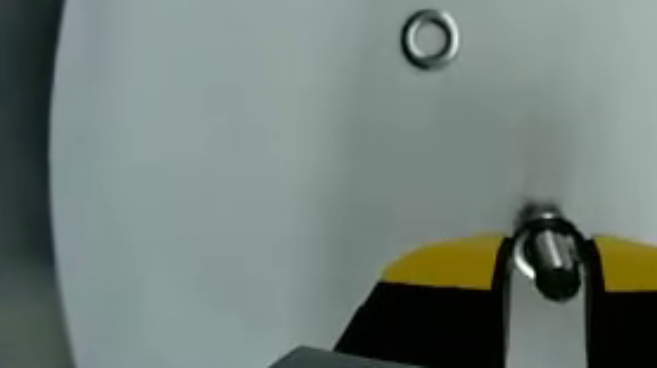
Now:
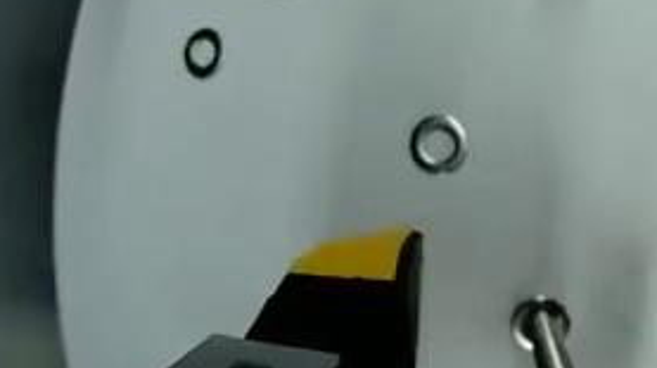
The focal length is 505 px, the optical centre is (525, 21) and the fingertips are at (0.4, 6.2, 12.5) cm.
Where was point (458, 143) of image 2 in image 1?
[450, 37]
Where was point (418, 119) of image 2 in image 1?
[409, 14]
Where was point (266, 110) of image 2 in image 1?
[258, 17]
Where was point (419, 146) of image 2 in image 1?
[409, 41]
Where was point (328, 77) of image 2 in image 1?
out of view
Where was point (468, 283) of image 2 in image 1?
[462, 190]
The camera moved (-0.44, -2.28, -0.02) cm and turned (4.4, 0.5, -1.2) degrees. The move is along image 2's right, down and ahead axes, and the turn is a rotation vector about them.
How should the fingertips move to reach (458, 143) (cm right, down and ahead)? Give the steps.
Match in image 1: (450, 37)
Lens distortion: small
Without the rotation = (450, 37) rotated by (-4.4, -0.5, 1.2) degrees = (444, 74)
Parallax in y = 74 - 143 = -69 px
Pixels from centre = 74 - 21 = 53 px
Depth = (focal length × move down - pixels from centre × move ahead) / parallax = (505 × (-2.28) - 53 × (-0.02)) / (-69) = (-1151.4 - (-1.06)) / (-69) = -1150.34 / (-69) = 16.7 cm
Right of the camera = (x - centre x) × depth / focal length = (458 - 525) × 16.7 / 505 = -2.2 cm
Down from the camera = (y - centre y) × depth / focal length = (143 - 21) × 16.7 / 505 = 4.0 cm
Offset = (right, down, depth) - fingertips = (-2.2, 4.0, 16.7) - (0.4, 6.2, 12.5) = (-2.6, -2.2, 4.2) cm
Between the fingers? no
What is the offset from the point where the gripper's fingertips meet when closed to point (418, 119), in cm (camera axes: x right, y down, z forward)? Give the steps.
Match in image 1: (409, 14)
Lens distortion: small
Without the rotation = (409, 14) rotated by (-4.4, -0.5, 1.2) degrees = (404, 50)
Parallax in y = 50 - 119 = -69 px
Pixels from centre = 50 - 21 = 29 px
Depth = (focal length × move down - pixels from centre × move ahead) / parallax = (505 × (-2.28) - 29 × (-0.02)) / (-69) = (-1151.4 - (-0.58)) / (-69) = -1150.82 / (-69) = 16.7 cm
Right of the camera ≈ -3.6 cm
Down from the camera ≈ 3.4 cm
Offset = (right, down, depth) - fingertips = (-3.6, 3.4, 16.7) - (0.4, 6.2, 12.5) = (-4.0, -2.8, 4.2) cm
Between the fingers? no
